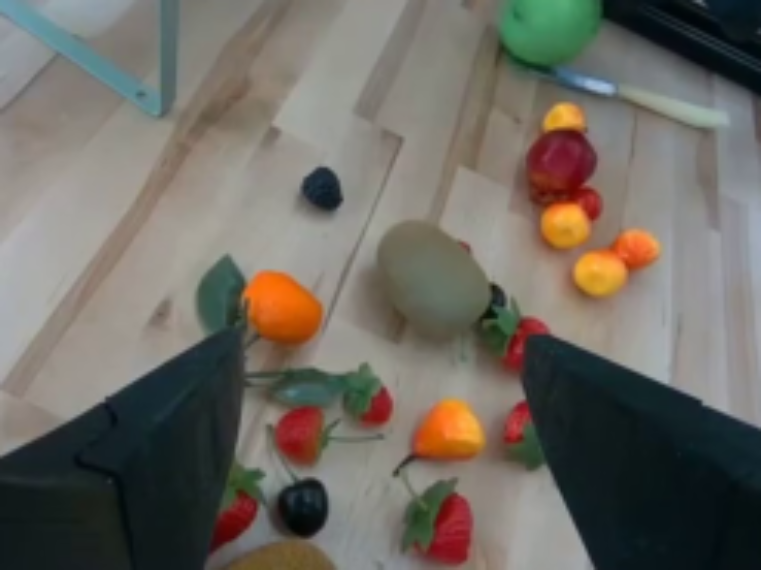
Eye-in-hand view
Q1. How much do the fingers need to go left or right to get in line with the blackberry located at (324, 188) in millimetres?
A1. 17 millimetres to the left

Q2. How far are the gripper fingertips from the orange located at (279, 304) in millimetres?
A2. approximately 181 millimetres

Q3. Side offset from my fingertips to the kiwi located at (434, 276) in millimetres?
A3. 45 millimetres to the right

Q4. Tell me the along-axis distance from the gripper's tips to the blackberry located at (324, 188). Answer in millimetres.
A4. approximately 253 millimetres

